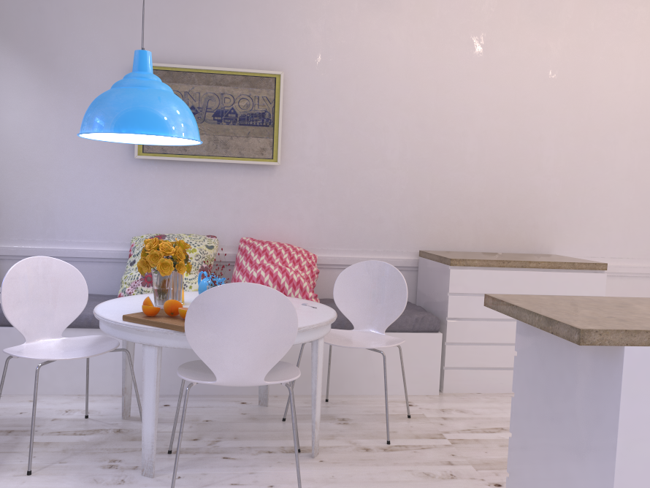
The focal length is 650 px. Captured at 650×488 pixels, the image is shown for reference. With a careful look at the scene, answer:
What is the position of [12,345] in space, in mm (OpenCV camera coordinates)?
(-1759, 573, 3591)

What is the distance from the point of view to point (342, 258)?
459 centimetres

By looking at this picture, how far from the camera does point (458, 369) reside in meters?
4.08

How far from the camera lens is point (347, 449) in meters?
3.04

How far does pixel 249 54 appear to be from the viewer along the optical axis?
4.41m

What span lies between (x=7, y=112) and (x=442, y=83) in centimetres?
295

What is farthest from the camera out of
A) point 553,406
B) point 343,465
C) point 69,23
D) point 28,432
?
point 69,23

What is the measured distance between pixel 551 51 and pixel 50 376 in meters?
4.00

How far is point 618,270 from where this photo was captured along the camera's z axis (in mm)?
4912

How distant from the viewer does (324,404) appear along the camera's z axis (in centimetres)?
371

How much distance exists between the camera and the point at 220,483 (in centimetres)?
260

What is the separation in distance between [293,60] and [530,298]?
2.75m

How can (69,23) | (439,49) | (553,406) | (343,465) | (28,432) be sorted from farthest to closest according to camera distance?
(439,49), (69,23), (28,432), (343,465), (553,406)

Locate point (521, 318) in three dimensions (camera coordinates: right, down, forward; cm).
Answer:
(63, 24, 210)

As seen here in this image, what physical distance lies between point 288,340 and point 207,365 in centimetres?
33

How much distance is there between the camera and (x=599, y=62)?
4.80 m

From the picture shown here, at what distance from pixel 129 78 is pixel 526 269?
2621 mm

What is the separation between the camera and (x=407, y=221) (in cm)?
466

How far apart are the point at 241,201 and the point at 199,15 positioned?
50.0 inches

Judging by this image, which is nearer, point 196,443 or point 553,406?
point 553,406

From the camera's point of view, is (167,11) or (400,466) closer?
(400,466)

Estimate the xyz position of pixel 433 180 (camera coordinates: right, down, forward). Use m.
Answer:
(0.78, -0.46, 4.67)
